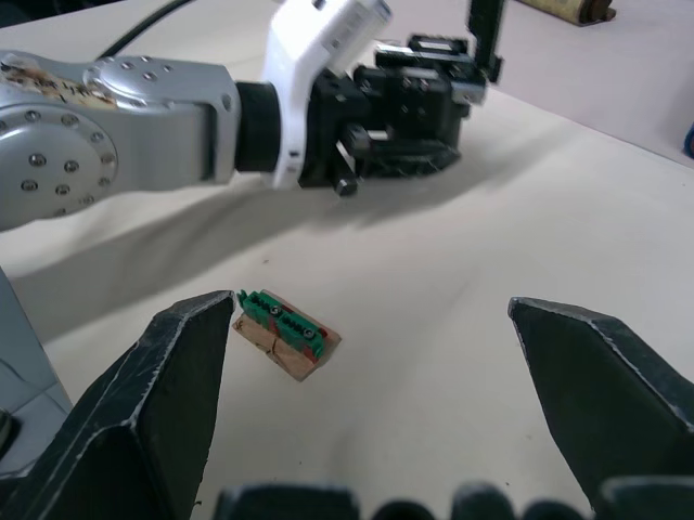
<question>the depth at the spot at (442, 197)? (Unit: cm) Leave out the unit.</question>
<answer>27.3</answer>
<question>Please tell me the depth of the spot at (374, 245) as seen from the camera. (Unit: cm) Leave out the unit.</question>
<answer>24.6</answer>
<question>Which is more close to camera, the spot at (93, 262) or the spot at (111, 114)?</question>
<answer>spot at (111, 114)</answer>
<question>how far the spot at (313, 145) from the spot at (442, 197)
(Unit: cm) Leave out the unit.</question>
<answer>9.5</answer>
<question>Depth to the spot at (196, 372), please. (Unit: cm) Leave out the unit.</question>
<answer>7.7</answer>
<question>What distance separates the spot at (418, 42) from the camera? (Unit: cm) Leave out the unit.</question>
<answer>24.5</answer>
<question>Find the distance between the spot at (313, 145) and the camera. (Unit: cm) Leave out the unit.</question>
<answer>22.6</answer>
